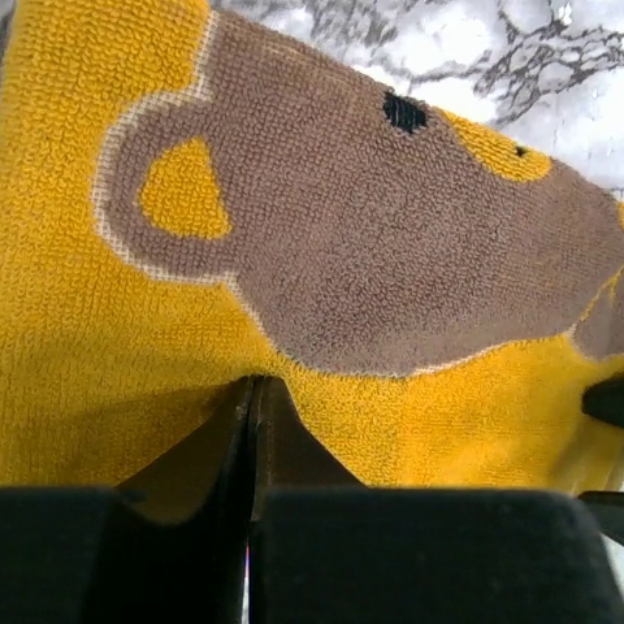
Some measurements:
Q1. Robot, is the yellow towel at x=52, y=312 under 3.7 cm from your finger tips? Write 1 for yes and 0 for no.
A1. 0

